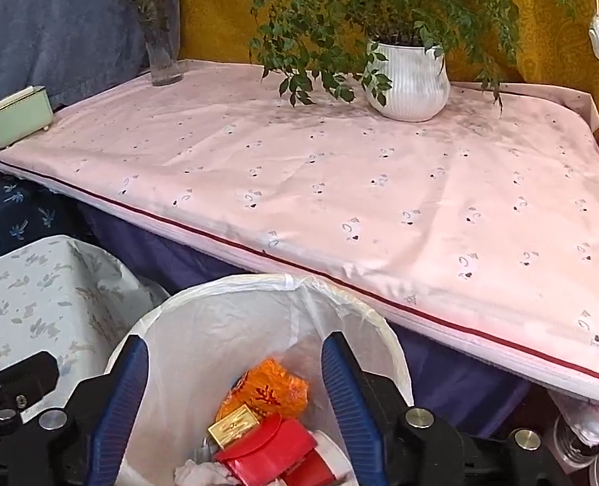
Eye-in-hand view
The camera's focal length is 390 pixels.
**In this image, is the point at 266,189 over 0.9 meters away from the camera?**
No.

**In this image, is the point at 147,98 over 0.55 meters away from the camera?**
Yes.

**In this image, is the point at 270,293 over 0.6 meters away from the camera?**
No.

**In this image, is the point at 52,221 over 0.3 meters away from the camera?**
Yes.

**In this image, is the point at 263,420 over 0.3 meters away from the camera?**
Yes.

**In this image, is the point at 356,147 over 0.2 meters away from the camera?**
Yes.

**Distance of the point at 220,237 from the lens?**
0.413 meters.

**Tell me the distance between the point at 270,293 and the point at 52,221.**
0.684 meters.

